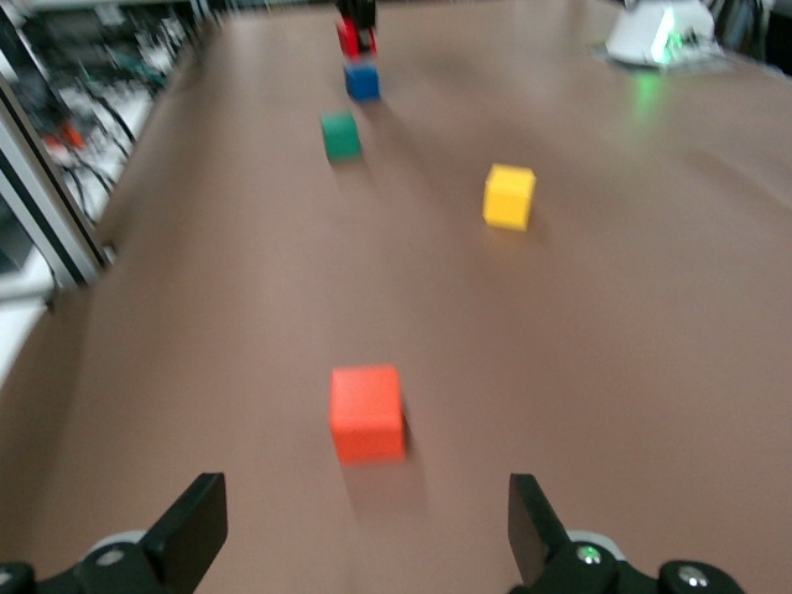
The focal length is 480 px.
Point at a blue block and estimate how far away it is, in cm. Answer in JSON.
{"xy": [361, 77], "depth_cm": 88.5}
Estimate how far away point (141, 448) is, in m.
0.38
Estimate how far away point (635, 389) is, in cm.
40.5
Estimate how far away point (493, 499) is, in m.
0.34
